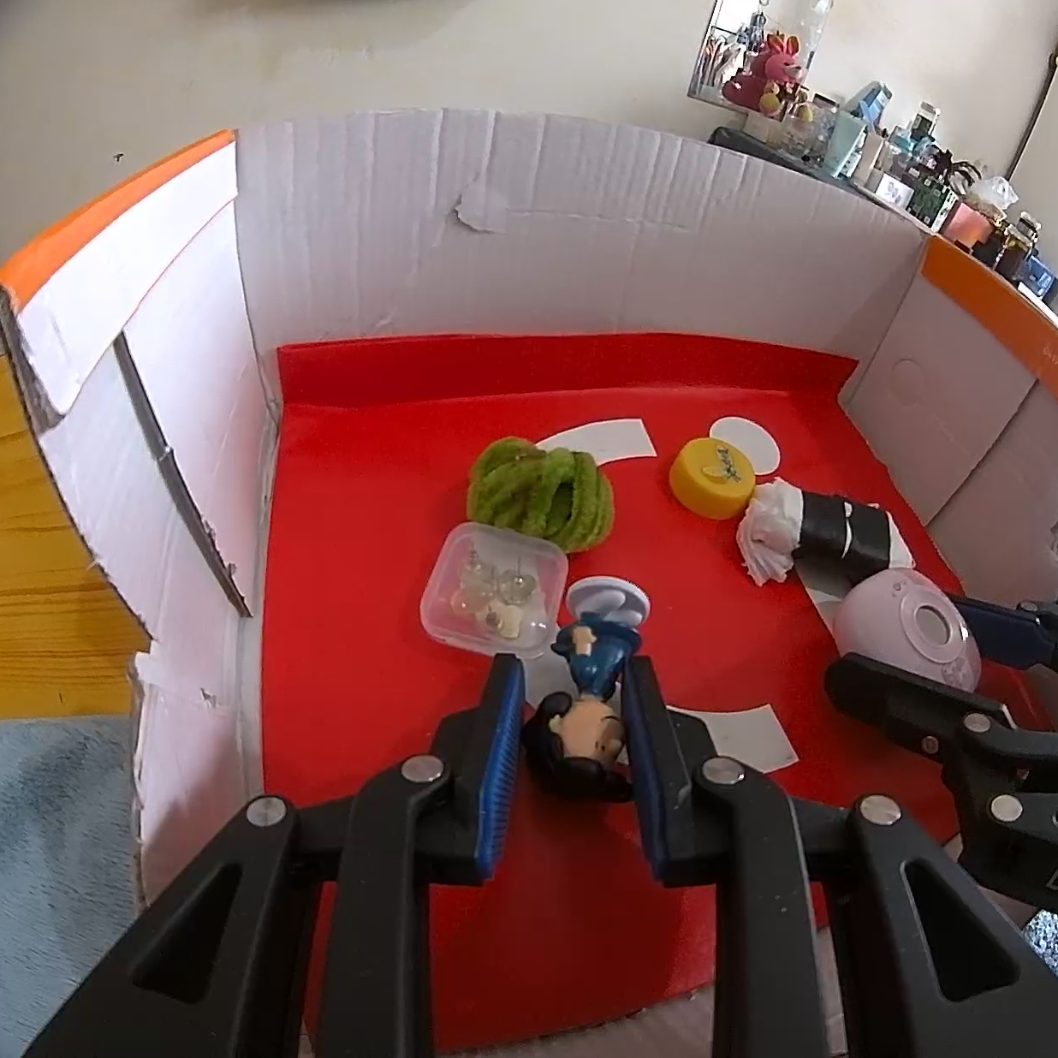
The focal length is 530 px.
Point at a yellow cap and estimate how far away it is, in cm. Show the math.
Location: (710, 476)
Opposite edges: (674, 460), (749, 497)
Apparent span = sqrt((749 - 674)^2 + (497 - 460)^2) = 84 px
Real span ≈ 2.9 cm
Distance from the camera = focal length * real span / apparent span = 530 * 2.9 / 84 = 18.3 cm
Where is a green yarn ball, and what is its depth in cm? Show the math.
Location: (554, 496)
Opposite edges: (471, 467), (613, 514)
Apparent span = sqrt((613 - 471)^2 + (514 - 467)^2) = 150 px
Real span ≈ 4.0 cm
Distance from the camera = focal length * real span / apparent span = 530 * 4.0 / 150 = 14.1 cm
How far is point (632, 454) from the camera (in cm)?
18.8
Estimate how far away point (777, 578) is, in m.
0.160
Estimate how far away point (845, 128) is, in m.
0.718
